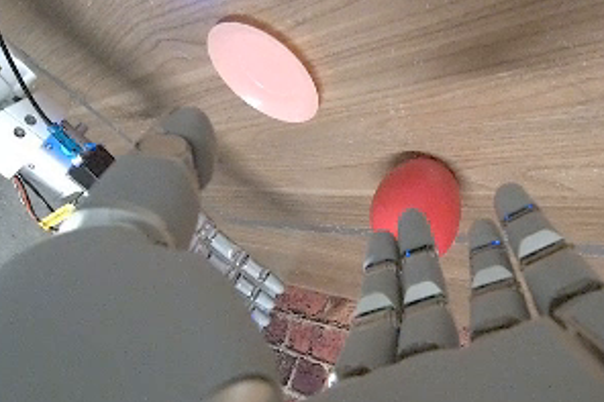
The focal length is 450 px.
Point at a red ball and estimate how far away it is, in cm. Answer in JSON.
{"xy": [417, 186], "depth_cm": 35.9}
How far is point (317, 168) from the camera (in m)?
0.483
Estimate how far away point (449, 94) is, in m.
0.311
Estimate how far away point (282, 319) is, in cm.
100.6
